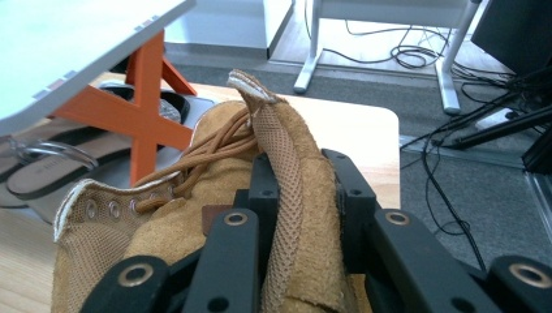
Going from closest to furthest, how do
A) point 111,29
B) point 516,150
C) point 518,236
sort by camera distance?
point 111,29
point 518,236
point 516,150

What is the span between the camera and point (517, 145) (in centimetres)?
122.2

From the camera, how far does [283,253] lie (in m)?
0.071

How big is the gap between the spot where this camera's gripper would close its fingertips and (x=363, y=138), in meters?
0.307

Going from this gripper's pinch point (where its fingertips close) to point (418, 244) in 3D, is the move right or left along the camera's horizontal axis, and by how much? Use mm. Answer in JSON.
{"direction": "right", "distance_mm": 23}

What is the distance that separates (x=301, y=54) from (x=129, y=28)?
1646 mm

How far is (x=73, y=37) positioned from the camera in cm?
26.1

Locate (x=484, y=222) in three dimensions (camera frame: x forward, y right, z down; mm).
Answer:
(1004, 749, 237)

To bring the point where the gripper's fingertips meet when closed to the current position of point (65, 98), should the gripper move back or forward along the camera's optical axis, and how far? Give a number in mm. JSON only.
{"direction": "forward", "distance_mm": 96}

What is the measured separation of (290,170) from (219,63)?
71.26 inches

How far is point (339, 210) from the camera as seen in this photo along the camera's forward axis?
80 millimetres

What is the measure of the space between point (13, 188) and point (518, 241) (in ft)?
4.271

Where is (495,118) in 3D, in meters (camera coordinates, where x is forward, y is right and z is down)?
(1.320, 1.035, -0.178)

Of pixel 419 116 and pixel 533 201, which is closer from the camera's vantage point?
pixel 533 201

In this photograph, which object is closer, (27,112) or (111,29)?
(27,112)

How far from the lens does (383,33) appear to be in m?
1.948

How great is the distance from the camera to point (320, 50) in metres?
1.808

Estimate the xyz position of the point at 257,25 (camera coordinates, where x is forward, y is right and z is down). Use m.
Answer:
(1.633, -0.105, -0.754)

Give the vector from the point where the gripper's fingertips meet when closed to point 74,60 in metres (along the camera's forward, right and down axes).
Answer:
(0.116, -0.172, -0.084)

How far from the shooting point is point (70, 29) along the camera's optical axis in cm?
27.4

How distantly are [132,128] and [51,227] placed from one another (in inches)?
6.40

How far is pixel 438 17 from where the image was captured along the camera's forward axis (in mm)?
1426

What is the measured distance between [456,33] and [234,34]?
120.8 cm

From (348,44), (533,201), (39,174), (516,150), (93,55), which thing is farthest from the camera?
(348,44)

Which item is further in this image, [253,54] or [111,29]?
[253,54]

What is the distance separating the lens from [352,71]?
165.5cm

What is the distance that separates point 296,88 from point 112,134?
48.32 inches
